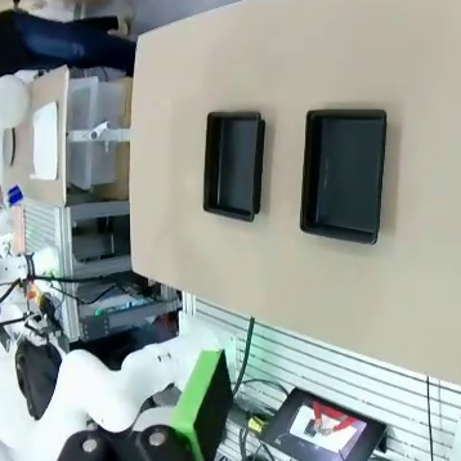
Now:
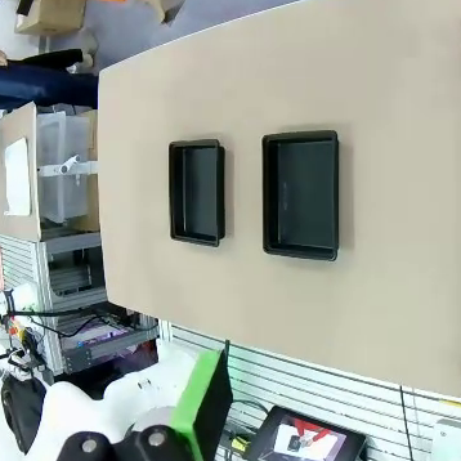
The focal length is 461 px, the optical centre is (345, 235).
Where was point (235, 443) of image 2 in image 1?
[251, 423]
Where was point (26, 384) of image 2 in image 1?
[41, 349]
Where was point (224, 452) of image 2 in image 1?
[239, 431]
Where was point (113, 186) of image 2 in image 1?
[146, 154]
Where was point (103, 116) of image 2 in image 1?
[138, 83]
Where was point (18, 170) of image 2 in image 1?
[46, 134]
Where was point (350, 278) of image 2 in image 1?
[388, 264]
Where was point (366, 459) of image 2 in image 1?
[384, 448]
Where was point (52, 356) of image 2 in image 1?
[69, 322]
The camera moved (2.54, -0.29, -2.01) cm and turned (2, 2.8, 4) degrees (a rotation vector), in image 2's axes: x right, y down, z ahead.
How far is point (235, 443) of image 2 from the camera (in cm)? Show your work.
In image 1: (251, 423)
Lens distortion: too large to triangulate
Depth ≈ 105.0 cm
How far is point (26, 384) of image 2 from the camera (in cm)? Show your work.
In image 1: (41, 349)
Lens distortion: too large to triangulate
Depth ≈ 170.1 cm
